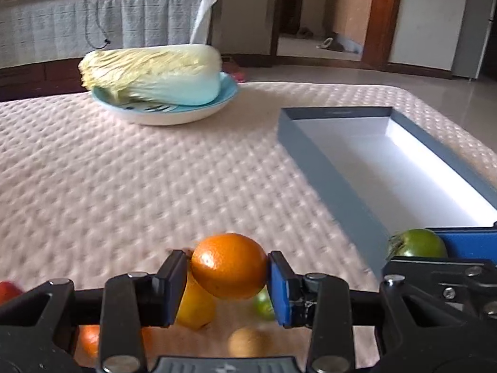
What would you say the width of the small smooth orange @ [229, 265] is? (in inches) Digits only. 1.2
Identify the one closer to the camera: the yellow fruit @ [197, 304] or the green fruit @ [419, 242]. green fruit
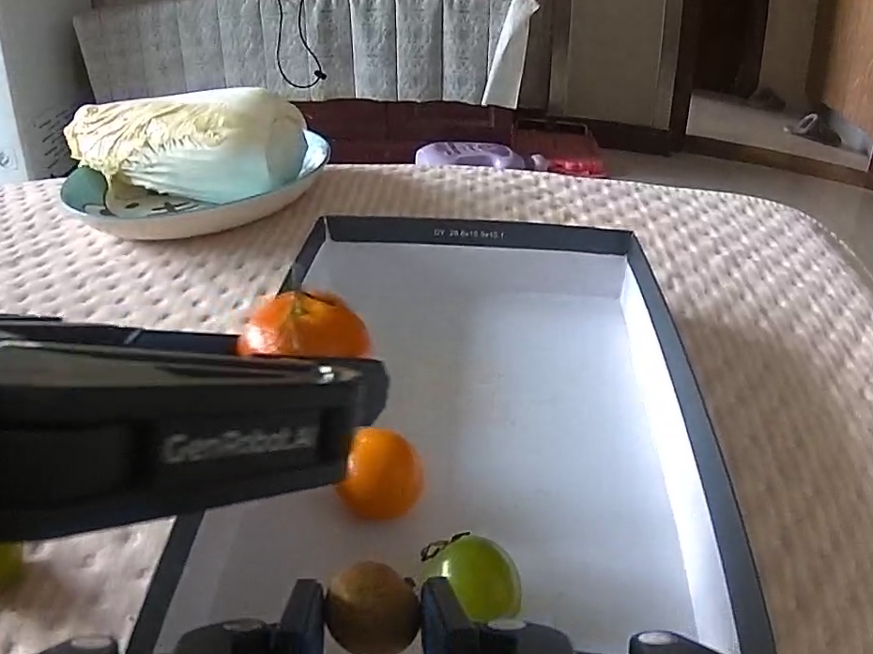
What would you say the width of the small brown round fruit @ [368, 604] is? (in inches) Digits only. 0.8
Identify the one closer to the camera: the green fruit @ [478, 567] or the orange @ [384, 469]. green fruit
